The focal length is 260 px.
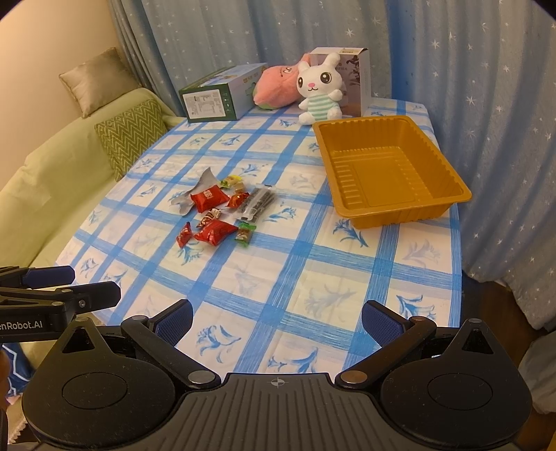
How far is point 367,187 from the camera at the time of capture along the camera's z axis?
43.8cm

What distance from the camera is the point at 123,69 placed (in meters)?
1.221

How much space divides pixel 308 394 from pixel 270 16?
112.3cm

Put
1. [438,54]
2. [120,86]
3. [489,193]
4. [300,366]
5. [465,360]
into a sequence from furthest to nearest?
[120,86]
[489,193]
[438,54]
[300,366]
[465,360]

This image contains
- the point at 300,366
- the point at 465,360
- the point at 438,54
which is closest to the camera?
the point at 465,360

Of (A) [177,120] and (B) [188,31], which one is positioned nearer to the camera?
(B) [188,31]

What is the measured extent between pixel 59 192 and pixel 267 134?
1267mm

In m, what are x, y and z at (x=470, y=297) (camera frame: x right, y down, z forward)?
(0.907, 0.271, 0.953)

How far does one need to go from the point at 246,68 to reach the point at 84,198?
118.2cm

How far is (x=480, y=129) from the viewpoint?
0.564m

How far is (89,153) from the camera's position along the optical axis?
1144 mm

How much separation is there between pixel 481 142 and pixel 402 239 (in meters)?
0.587

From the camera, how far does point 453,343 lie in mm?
62

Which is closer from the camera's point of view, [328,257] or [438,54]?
[328,257]

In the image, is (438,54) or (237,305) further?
(438,54)

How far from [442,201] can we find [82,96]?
1.792m

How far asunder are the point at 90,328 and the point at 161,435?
2.08 inches

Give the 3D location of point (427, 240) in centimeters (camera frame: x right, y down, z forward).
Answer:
(22.8, 0.1, 34.7)

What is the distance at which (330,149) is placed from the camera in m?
0.515

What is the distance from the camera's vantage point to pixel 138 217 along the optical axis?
0.512 m

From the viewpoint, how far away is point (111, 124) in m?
1.146

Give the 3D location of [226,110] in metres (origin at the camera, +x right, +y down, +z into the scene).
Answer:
(-0.153, -0.393, 0.709)

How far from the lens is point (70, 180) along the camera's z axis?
1101mm
